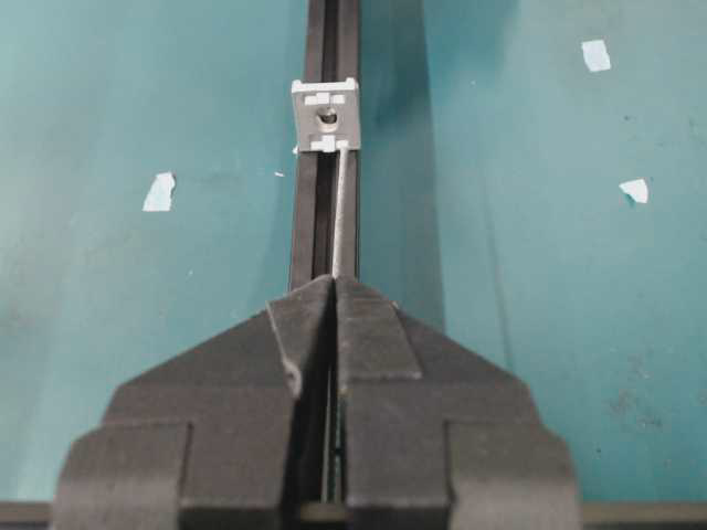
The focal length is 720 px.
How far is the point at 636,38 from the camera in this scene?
30.8 cm

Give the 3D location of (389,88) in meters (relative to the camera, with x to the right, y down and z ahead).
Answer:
(0.017, -0.078, 0.301)

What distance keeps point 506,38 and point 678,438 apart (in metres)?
0.184

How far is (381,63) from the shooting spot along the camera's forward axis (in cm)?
30.9

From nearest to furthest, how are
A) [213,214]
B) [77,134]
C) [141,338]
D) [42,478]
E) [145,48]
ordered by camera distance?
[42,478] < [141,338] < [213,214] < [77,134] < [145,48]

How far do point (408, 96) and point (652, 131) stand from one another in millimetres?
97

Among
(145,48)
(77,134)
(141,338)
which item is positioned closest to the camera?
(141,338)

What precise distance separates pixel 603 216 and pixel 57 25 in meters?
0.259

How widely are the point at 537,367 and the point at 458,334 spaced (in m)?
0.027

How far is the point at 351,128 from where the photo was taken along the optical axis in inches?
8.85

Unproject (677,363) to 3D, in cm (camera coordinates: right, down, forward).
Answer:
(10.4, 2.8, 22.8)

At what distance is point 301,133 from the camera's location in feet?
0.742

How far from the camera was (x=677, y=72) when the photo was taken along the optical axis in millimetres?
296

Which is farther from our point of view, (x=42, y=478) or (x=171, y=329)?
(x=171, y=329)

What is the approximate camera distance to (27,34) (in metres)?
0.334

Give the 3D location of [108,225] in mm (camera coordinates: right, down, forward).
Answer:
(-91, -19, 272)

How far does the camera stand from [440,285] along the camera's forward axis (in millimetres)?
249

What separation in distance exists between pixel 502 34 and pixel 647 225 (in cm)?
11.2

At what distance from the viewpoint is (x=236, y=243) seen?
26.4 cm

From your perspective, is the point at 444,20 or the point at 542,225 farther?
the point at 444,20

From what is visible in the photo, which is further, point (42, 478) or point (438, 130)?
point (438, 130)

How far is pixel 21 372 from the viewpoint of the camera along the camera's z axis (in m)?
0.241

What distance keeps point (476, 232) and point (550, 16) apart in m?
0.124
